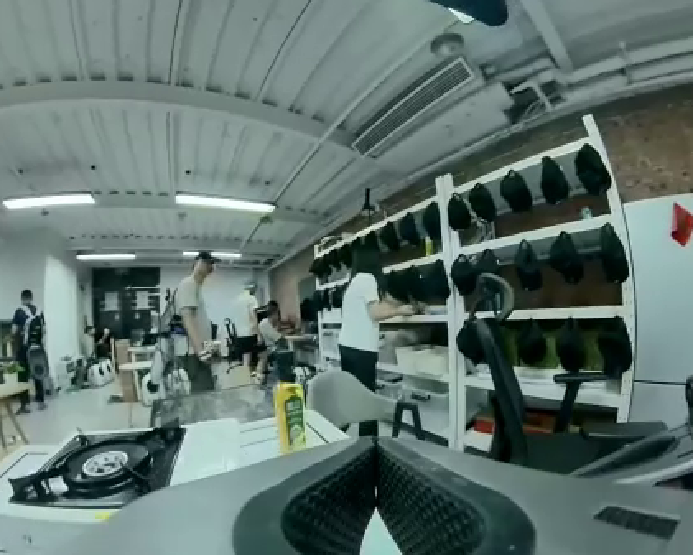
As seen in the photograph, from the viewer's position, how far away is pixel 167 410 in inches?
39.74

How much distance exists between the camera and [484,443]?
1.277 m

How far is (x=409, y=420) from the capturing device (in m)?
1.839

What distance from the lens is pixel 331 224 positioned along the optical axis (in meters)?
4.232

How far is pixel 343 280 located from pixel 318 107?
69.07 inches

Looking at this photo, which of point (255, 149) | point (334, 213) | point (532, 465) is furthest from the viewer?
point (334, 213)

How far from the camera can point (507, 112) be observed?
1.626 metres

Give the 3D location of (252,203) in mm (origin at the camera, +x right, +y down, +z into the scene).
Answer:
(-1213, -974, 3159)

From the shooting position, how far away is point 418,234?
188.5 cm

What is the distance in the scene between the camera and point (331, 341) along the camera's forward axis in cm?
303.0

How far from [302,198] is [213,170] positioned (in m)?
1.440

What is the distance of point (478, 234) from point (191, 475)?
7.567 ft

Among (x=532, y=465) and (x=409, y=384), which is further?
(x=409, y=384)

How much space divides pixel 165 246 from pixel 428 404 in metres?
5.501

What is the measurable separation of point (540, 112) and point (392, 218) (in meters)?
1.514

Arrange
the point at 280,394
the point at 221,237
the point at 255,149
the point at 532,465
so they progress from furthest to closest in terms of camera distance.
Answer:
the point at 221,237, the point at 255,149, the point at 532,465, the point at 280,394

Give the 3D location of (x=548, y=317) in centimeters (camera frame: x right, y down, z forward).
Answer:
(102.6, 17.2, 101.9)

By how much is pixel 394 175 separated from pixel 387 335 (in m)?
2.083

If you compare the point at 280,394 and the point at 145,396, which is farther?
the point at 145,396

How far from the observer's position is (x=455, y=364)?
1477mm

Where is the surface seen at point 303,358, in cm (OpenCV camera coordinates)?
(-84.1, 152.9, 457.8)

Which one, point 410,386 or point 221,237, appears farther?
point 221,237

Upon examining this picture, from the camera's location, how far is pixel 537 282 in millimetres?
1082
